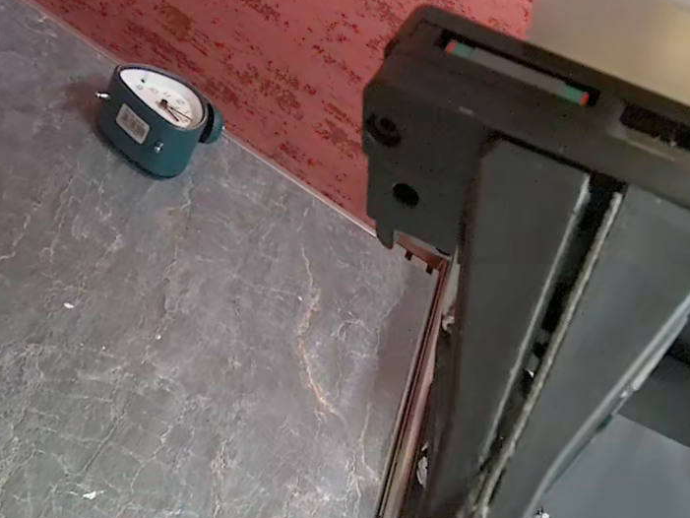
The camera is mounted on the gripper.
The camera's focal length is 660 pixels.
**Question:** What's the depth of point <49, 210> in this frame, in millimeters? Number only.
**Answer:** 573

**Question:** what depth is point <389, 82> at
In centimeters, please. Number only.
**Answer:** 12.5

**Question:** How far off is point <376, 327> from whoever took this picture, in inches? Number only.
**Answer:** 25.9

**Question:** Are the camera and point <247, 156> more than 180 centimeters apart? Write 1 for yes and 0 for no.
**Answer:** 0

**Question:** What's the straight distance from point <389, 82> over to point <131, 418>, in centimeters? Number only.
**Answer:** 41.6

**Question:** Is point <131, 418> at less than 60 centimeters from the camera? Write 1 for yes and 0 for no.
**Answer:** 1

